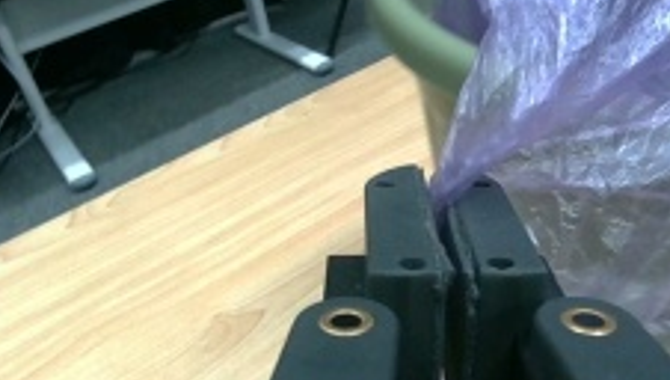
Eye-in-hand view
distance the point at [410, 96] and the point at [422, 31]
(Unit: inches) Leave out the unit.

15.2

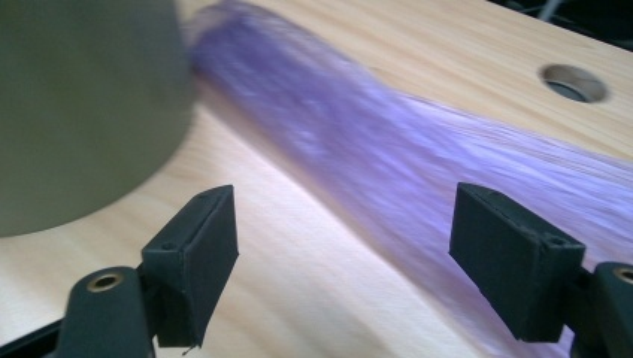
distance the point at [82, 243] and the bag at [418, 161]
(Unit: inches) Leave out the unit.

7.1

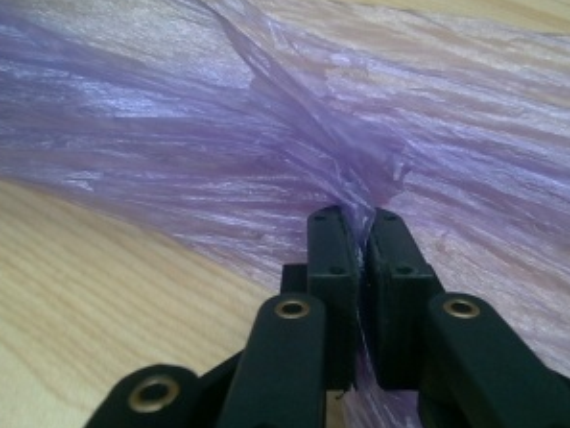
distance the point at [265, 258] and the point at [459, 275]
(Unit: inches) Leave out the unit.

2.0

